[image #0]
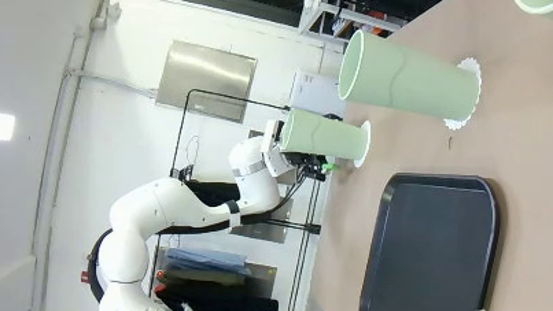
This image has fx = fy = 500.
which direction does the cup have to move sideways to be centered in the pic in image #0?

Left

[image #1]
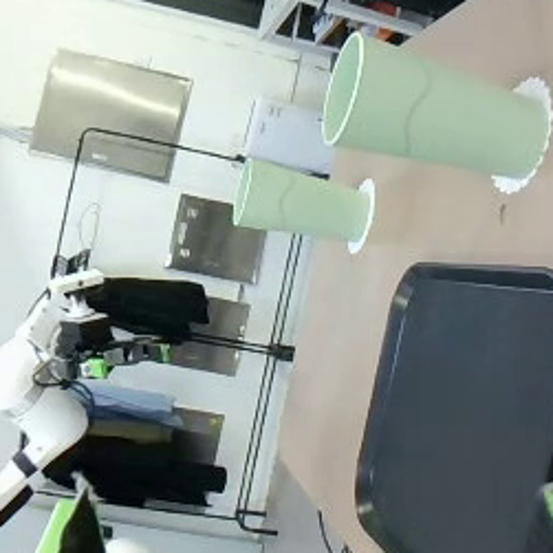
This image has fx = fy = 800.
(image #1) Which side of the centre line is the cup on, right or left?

Right

